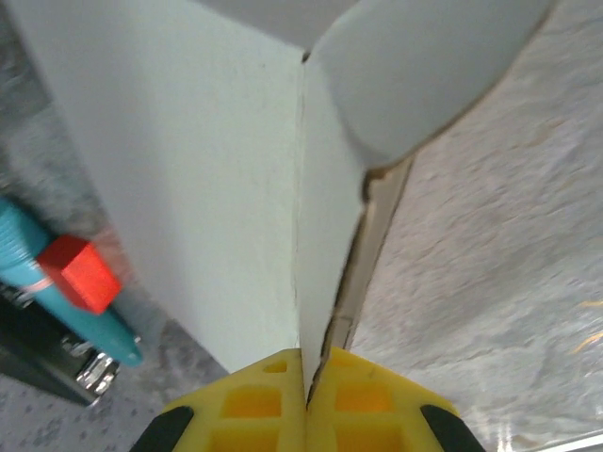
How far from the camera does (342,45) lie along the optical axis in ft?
0.362

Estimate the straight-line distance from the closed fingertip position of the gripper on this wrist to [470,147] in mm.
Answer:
93

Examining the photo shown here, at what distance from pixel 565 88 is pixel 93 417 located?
84.7 centimetres

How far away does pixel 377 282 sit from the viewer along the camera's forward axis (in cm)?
19.8

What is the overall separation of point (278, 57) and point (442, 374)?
0.219 m

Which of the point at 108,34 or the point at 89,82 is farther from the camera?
the point at 89,82

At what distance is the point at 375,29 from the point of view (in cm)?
10.5

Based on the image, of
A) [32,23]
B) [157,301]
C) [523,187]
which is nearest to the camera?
[523,187]

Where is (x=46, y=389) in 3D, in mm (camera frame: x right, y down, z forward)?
(-325, 207, 463)

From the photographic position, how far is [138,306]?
0.339 m

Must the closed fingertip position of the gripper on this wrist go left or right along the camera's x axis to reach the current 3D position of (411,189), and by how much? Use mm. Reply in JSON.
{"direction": "right", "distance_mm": 43}

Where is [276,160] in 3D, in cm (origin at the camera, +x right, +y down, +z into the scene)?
(-1.1, -2.8, 15.6)

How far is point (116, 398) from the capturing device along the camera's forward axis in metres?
0.711

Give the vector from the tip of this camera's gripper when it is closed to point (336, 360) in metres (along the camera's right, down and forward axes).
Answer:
(0.007, -0.006, -0.012)

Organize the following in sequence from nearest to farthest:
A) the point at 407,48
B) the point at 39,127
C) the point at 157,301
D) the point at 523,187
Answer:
the point at 407,48 < the point at 523,187 < the point at 39,127 < the point at 157,301

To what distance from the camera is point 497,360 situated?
210 millimetres

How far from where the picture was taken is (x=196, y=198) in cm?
19.8

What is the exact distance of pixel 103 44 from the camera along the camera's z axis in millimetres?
149

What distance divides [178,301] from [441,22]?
0.273 meters

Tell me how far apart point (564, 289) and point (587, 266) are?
17mm

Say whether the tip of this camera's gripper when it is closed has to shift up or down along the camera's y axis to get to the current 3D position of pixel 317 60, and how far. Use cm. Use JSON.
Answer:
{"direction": "up", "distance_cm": 8.8}

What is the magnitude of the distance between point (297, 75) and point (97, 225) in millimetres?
202

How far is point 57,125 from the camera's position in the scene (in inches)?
7.74

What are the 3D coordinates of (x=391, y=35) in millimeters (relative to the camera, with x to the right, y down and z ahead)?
(25, -55, 105)

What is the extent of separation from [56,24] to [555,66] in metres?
0.183

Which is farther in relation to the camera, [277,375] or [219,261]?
[219,261]

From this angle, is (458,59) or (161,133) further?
(161,133)
